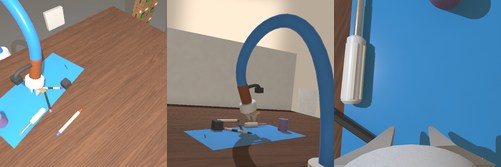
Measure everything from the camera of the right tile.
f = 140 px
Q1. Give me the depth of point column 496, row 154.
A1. About 0.155 meters.

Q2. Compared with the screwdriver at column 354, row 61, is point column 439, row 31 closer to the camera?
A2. No.

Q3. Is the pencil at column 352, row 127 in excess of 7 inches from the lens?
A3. No.

